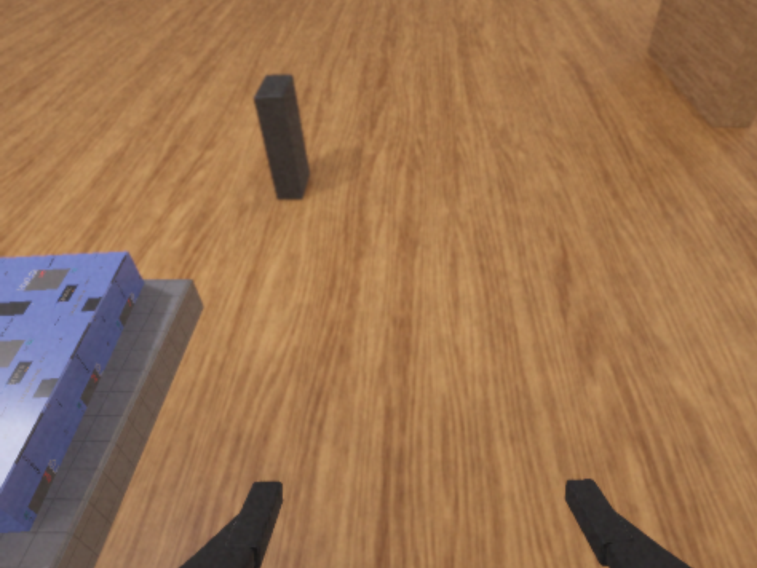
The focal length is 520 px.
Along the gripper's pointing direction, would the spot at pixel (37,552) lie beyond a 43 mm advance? yes
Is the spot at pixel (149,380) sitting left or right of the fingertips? left
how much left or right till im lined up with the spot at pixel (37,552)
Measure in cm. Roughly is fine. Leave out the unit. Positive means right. -16
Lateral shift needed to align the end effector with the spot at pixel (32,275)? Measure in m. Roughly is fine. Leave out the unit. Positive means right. -0.22
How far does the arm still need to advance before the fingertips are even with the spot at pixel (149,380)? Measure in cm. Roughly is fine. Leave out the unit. 14
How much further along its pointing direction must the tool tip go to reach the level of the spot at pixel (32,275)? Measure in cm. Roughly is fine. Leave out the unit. 17
